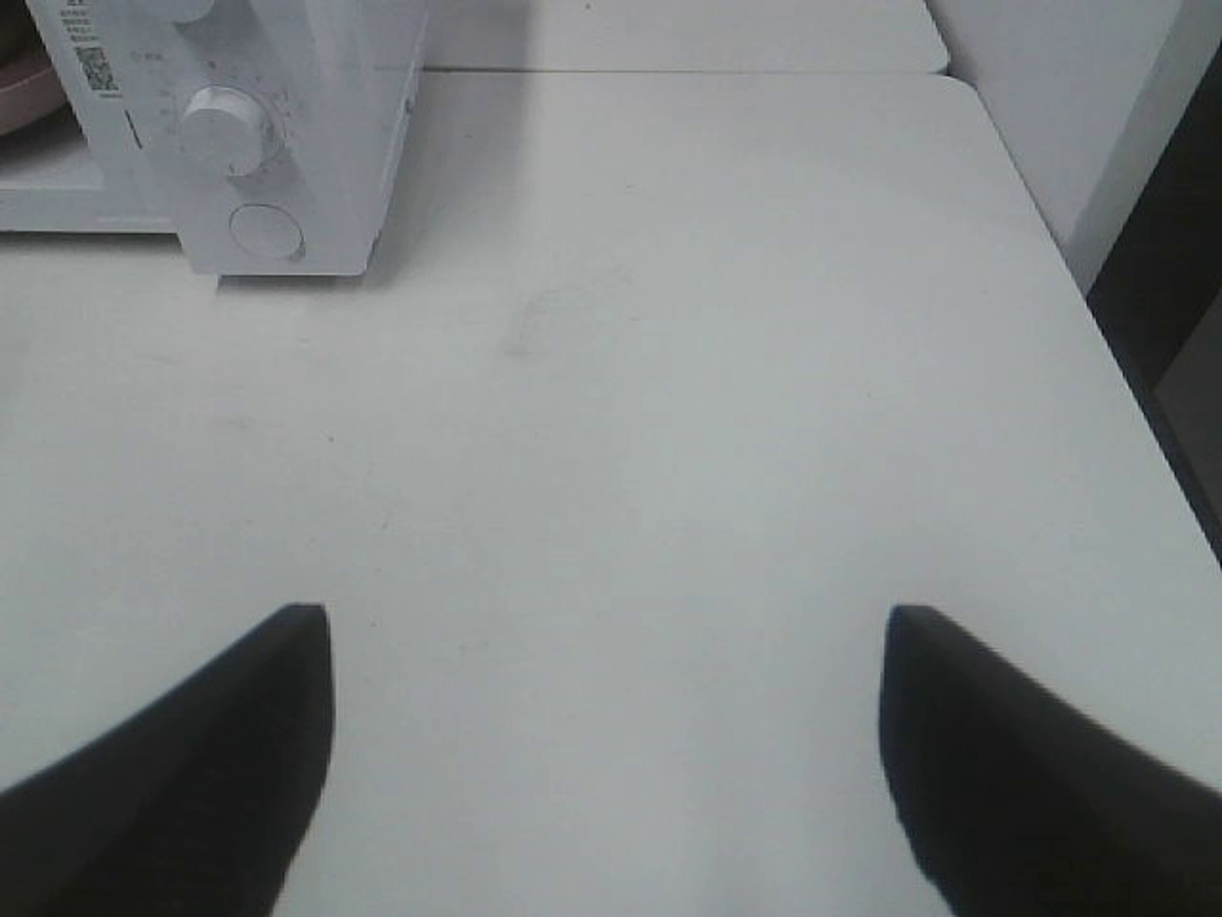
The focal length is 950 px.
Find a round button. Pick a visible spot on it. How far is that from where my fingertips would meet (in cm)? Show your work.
Where the fingertips would meet: pixel (612, 669), depth ≈ 12.0 cm
Round button: pixel (226, 132), depth ≈ 43.1 cm
Ahead = object depth - fingertip depth = 43.1 - 12.0 = 31.1 cm
Right of the fingertips ≈ -17.3 cm
Down from the fingertips ≈ -16.0 cm
Straight-line distance = √(ahead² + right² + down²) = √(31.1² + (-17.3)² + (-16.0)²) = 39.0 cm
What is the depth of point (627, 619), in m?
0.392
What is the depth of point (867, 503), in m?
0.435
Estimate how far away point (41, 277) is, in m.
0.532
